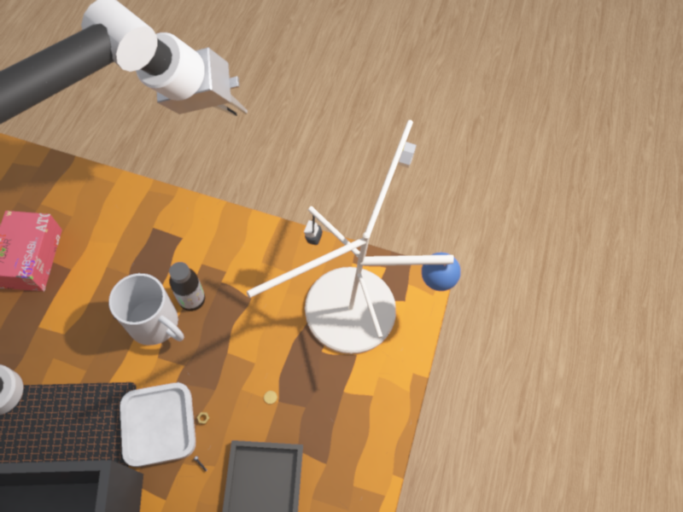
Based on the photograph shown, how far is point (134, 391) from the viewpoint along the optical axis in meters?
0.929

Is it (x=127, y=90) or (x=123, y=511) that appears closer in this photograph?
(x=123, y=511)

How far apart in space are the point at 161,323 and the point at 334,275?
0.296 metres

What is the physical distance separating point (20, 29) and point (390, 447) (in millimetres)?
1964

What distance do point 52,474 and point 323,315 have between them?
0.452 meters

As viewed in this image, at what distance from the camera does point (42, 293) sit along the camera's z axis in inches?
39.48

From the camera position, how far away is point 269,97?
2007 mm

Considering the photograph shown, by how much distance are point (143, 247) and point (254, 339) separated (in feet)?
0.858

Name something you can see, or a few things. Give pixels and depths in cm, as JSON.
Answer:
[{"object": "box", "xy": [27, 249], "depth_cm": 97.3}, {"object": "tray", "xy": [157, 425], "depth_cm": 92.0}, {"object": "ball", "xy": [441, 275], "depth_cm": 84.0}, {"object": "nut", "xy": [406, 154], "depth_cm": 88.8}]

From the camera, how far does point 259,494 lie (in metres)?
0.888

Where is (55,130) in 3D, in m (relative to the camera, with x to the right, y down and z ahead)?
(-0.908, -0.396, 1.898)

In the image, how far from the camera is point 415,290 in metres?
1.047

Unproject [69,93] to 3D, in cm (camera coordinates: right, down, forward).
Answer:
(-89.2, -53.3, 196.4)

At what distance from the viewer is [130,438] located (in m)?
0.910

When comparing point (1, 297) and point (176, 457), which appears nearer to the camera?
point (176, 457)

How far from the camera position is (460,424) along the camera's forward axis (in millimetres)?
1582

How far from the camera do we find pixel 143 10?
7.019 feet
